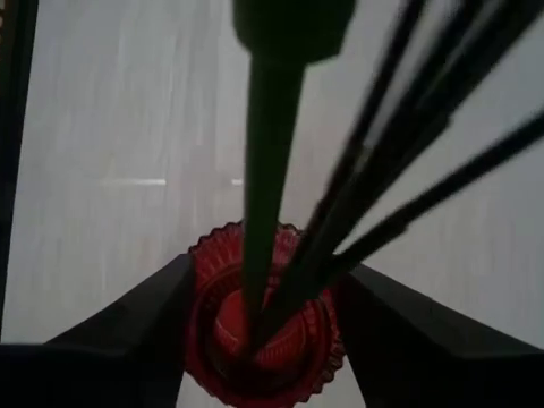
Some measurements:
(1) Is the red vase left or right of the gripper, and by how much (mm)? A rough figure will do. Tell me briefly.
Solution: Just about 5 mm right.
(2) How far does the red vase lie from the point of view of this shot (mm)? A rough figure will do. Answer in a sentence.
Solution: The red vase sits about 95 mm away.
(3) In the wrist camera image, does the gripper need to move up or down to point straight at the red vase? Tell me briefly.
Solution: In the picture, down.
